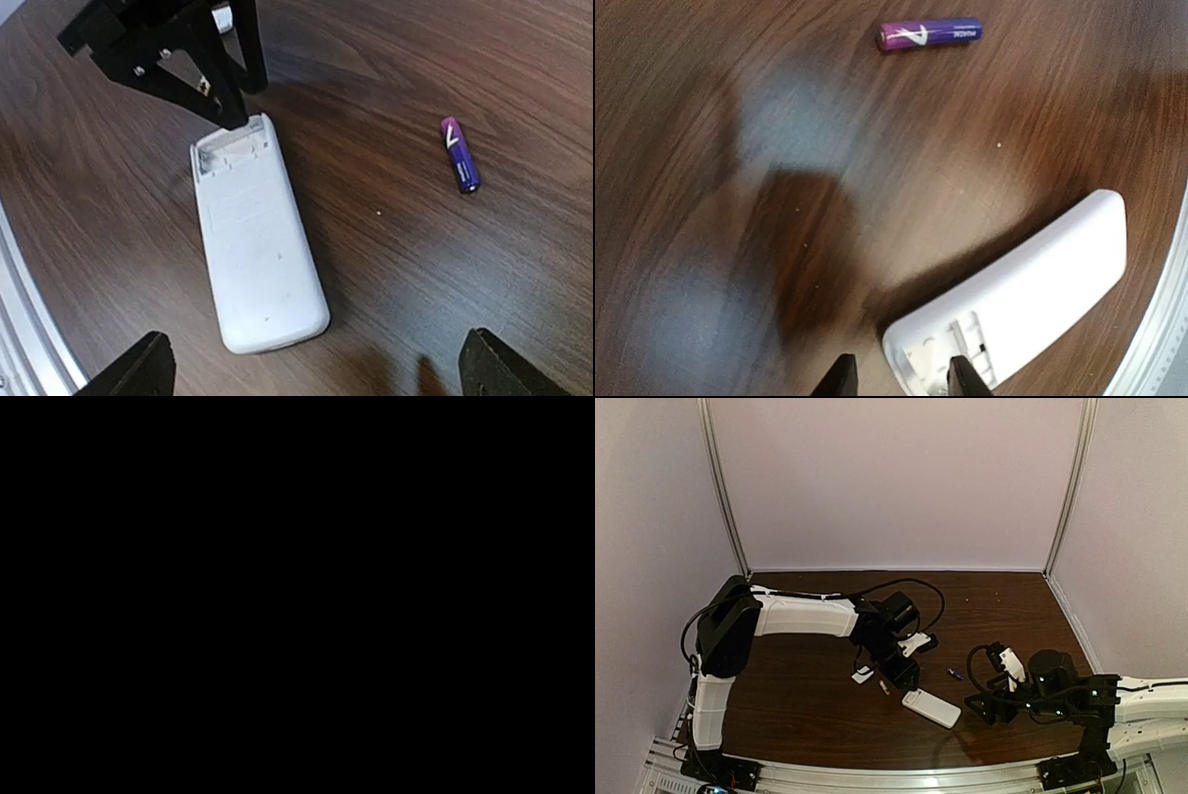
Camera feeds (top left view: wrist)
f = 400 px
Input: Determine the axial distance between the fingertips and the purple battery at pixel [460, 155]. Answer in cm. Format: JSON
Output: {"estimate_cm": 12.0}
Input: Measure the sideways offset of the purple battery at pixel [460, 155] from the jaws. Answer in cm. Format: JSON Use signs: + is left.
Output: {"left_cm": -7.7}
